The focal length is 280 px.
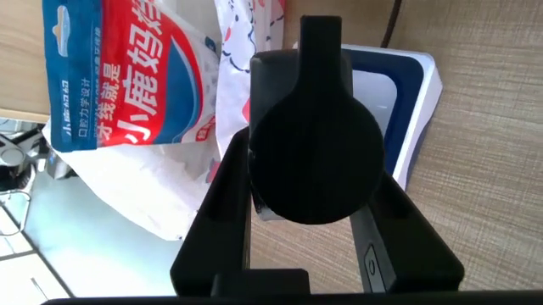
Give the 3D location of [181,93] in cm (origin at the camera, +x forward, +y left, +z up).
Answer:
(26.5, 8.7, 5.4)

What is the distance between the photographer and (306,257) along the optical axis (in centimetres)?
25.0

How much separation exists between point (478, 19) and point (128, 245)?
2059 mm

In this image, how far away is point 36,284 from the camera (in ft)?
7.474

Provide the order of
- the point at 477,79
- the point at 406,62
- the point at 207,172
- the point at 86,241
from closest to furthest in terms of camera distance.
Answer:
1. the point at 406,62
2. the point at 477,79
3. the point at 207,172
4. the point at 86,241

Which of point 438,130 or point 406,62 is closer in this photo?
point 406,62

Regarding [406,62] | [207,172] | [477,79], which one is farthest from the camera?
[207,172]

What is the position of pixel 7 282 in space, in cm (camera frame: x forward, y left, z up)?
(225.1, 219.1, -109.9)

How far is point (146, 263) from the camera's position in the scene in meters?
1.673

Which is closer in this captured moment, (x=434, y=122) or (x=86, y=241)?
(x=434, y=122)

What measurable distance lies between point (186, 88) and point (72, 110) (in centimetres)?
10.4

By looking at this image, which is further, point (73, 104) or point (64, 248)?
point (64, 248)

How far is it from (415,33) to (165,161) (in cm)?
28.0

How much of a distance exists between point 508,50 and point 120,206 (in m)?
0.376

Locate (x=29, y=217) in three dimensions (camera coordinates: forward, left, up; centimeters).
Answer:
(274.3, 245.3, -68.4)

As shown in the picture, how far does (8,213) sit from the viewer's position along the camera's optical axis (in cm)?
290.5

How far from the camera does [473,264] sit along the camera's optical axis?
186 mm

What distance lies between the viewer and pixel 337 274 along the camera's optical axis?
0.768ft

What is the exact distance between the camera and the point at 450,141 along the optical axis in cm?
19.9

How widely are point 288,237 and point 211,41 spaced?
0.231 metres

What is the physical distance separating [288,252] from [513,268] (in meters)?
0.164

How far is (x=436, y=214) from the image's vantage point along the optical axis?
0.654 ft

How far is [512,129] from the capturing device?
0.593ft
